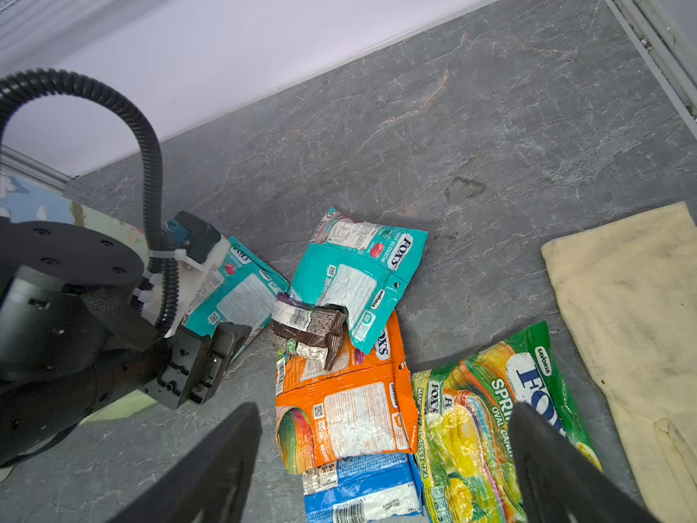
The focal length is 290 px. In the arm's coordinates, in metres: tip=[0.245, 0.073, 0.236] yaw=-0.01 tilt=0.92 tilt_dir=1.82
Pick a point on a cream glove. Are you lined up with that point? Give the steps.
Cream glove: at (667, 344)
Where the gripper would land if lowered straight down: (449, 398)
Offset right in the image ≈ 0.180 m
Offset up in the image ≈ 0.037 m
Image right, in the arm's axes = (cos(yaw), sin(yaw)) = (cos(-0.01), sin(-0.01)) = (1.000, -0.010)
Image up, in the arm's axes = (-sin(yaw), cos(yaw)) = (0.010, 1.000)
Move = offset right × image right + offset up × image up = 0.180 × (1.000, -0.010) + 0.037 × (0.010, 1.000) = (0.180, 0.035) m
New position = tip + move = (0.245, 0.073) + (0.180, 0.035) = (0.425, 0.108) m
Length of the move = √(0.180² + 0.035²) = 0.183 m
Lined up (within 0.02 m)? 0.183 ≥ 0.02, so no
